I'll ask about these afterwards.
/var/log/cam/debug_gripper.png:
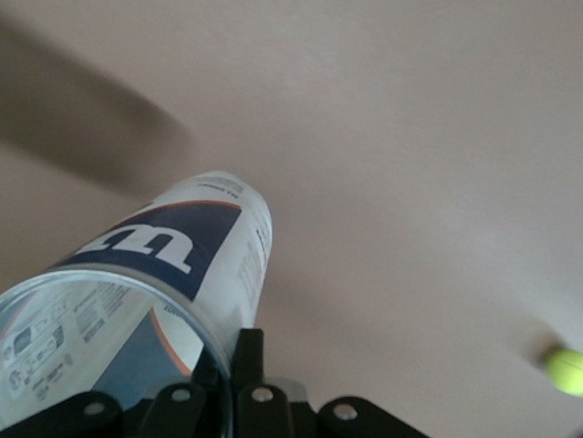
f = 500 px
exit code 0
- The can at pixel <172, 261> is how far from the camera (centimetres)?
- 14.5 cm
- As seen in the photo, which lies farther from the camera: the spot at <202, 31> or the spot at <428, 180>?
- the spot at <428, 180>
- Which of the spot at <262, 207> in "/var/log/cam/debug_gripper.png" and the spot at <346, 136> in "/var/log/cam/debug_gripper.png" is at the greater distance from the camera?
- the spot at <346, 136> in "/var/log/cam/debug_gripper.png"
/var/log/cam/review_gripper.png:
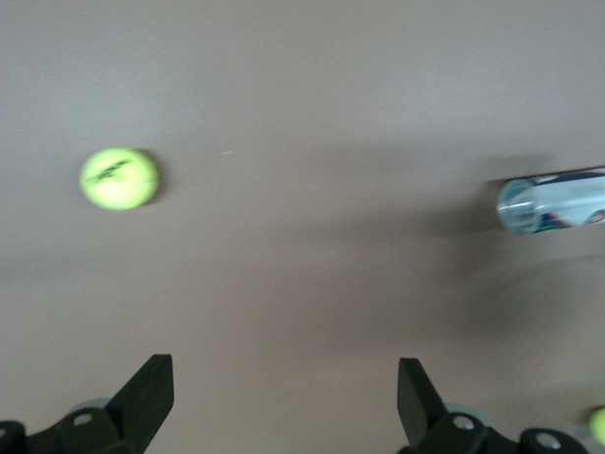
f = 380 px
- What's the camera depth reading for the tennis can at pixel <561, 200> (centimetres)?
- 49.4 cm
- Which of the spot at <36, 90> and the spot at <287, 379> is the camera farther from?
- the spot at <287, 379>
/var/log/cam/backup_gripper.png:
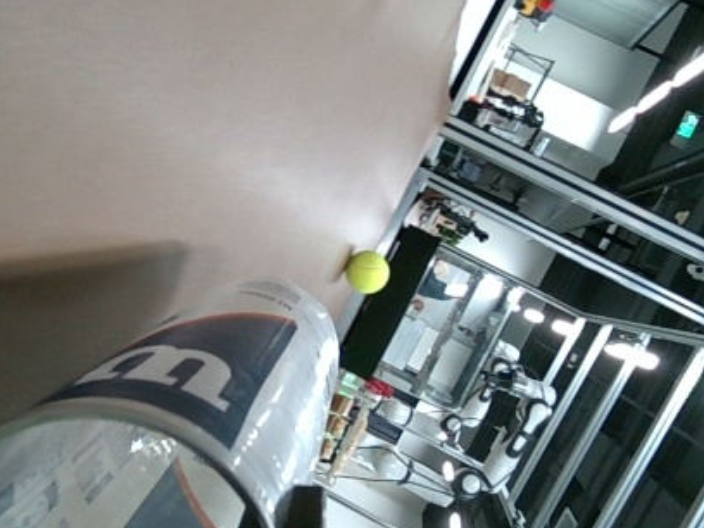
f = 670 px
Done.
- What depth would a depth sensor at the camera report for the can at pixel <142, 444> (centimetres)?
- 21.2 cm
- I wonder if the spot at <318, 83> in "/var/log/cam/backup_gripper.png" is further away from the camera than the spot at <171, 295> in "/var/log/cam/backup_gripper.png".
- yes
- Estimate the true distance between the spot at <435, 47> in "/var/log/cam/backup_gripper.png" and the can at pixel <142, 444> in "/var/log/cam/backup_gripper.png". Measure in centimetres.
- 68.6 cm
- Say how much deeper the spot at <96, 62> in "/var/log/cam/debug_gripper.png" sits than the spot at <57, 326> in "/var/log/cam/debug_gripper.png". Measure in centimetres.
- 14.5 cm
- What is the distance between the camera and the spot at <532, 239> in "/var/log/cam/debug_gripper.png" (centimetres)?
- 63.9 cm
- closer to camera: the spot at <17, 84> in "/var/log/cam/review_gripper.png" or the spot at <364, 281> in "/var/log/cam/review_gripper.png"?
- the spot at <17, 84> in "/var/log/cam/review_gripper.png"
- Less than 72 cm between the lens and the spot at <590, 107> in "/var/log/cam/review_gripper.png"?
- yes
